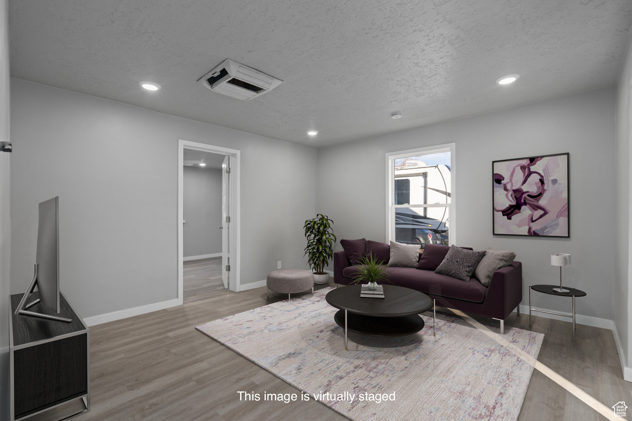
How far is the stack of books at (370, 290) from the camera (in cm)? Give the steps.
Opposite edges: (360, 290), (383, 291)
True size ~ 24.0 cm
Size in pixels = sqrt((383 - 360)**2 + (291 - 290)**2) = 23 px
Focal length ~ 310 px
Distance = focal length * true size / size in pixels = 310 * 24.0 / 23 = 323.5 cm
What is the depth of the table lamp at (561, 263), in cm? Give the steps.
Opposite edges: (560, 253), (560, 292)
True size ~ 39.2 cm
Size in pixels = 292 - 253 = 39 px
Distance = focal length * true size / size in pixels = 310 * 39.2 / 39 = 311.6 cm
